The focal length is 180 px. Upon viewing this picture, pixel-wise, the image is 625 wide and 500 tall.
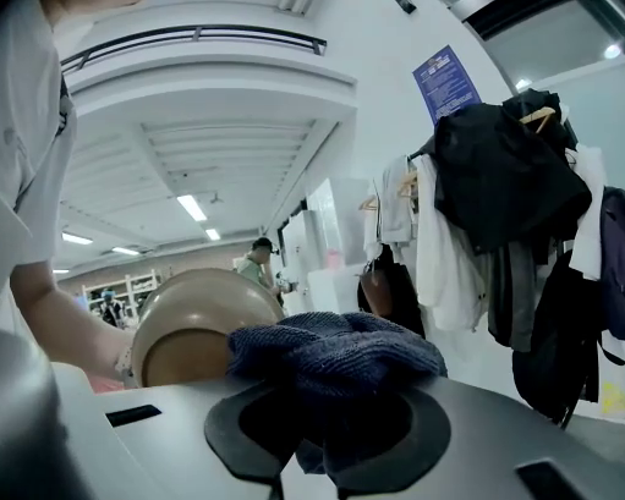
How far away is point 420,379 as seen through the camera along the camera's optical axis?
6.5cm

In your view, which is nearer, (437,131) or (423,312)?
(437,131)

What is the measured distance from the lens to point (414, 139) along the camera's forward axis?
0.956 metres

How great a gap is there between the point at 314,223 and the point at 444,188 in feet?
3.984

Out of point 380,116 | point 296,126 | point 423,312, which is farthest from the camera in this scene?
point 296,126

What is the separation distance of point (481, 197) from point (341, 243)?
948mm

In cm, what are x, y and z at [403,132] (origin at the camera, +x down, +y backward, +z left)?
(-77.9, -102.4, -56.6)

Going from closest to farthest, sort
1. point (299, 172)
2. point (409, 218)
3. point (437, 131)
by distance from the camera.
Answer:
point (437, 131)
point (409, 218)
point (299, 172)

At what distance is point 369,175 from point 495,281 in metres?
1.204

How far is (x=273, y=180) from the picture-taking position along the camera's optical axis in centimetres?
310.8

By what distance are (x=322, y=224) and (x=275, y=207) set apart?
9.130 feet

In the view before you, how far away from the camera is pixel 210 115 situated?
1.266m

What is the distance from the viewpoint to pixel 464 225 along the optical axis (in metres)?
0.449

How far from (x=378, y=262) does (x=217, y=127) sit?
1995 mm

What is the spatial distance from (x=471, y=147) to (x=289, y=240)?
187.8 centimetres

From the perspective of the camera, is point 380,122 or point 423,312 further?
point 380,122

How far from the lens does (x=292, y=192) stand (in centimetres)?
326.3

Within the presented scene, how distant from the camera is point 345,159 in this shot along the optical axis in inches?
66.11

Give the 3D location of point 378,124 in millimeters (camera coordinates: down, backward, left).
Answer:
(-962, -1212, -473)

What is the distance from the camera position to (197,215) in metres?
3.033

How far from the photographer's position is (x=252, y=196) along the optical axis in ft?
11.440

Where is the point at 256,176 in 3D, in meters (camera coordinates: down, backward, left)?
(-1.177, -2.865, 0.906)

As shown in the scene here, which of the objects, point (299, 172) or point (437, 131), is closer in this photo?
point (437, 131)
